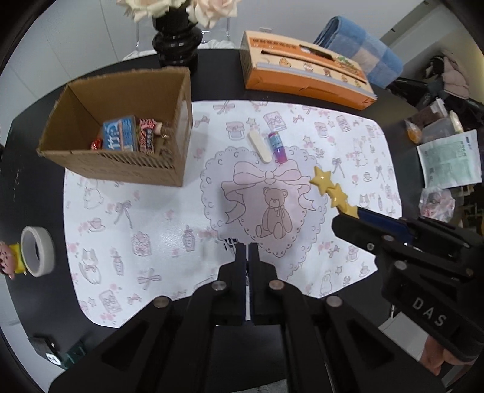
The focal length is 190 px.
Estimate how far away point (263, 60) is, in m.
0.270
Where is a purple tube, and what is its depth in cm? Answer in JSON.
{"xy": [274, 139], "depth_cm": 30.5}
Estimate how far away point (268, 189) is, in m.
0.309
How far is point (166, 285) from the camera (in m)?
0.252
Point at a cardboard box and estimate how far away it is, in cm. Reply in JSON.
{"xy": [158, 94], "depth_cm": 19.4}
